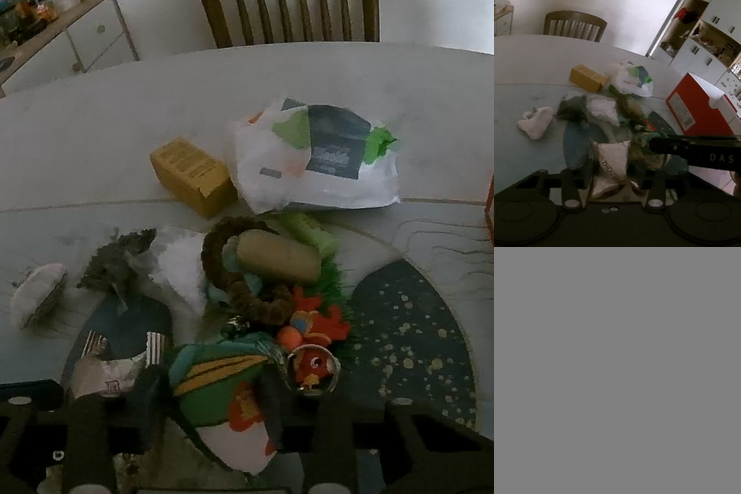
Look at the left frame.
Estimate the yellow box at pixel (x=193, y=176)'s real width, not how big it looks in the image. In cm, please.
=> 4.3 cm
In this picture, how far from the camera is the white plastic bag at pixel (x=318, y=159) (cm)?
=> 24.3 cm
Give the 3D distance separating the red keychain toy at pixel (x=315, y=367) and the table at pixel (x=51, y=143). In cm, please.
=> 42.1 cm
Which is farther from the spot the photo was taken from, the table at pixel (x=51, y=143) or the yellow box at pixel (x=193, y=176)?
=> the table
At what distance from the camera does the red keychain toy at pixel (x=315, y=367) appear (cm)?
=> 20.2 cm
